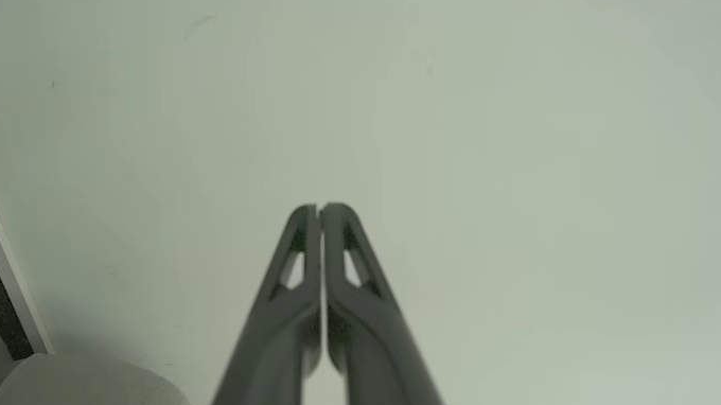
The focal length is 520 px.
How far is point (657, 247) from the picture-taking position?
0.73 m

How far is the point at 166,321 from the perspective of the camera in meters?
0.78

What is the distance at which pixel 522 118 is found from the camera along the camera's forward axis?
1.991ft

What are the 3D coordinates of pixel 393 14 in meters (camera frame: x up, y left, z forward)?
(0.193, -0.033, 0.526)

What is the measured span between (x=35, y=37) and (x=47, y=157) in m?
0.16

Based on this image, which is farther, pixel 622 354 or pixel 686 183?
pixel 622 354

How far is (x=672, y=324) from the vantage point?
0.82m

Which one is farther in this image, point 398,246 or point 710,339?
point 710,339

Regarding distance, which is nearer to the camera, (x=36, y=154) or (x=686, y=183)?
(x=36, y=154)

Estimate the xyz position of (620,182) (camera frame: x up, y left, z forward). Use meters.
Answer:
(0.025, -0.317, 0.666)

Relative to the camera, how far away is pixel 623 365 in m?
0.87

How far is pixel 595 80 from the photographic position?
58.4 centimetres

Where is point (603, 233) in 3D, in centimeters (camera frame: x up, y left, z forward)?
(-4.0, -31.7, 71.3)

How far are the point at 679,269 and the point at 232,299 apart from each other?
0.63 metres

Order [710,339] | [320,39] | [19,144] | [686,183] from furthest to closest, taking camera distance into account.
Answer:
[710,339] → [686,183] → [19,144] → [320,39]

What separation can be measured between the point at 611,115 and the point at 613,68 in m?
0.06

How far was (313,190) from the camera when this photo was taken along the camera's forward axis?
647mm

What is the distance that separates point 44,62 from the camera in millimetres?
530

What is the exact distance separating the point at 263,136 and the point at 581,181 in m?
0.39

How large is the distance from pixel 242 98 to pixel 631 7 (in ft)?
1.37

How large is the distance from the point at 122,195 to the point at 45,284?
226 mm

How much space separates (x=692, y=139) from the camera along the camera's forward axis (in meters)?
0.63

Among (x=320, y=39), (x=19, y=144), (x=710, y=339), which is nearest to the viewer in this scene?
(x=320, y=39)
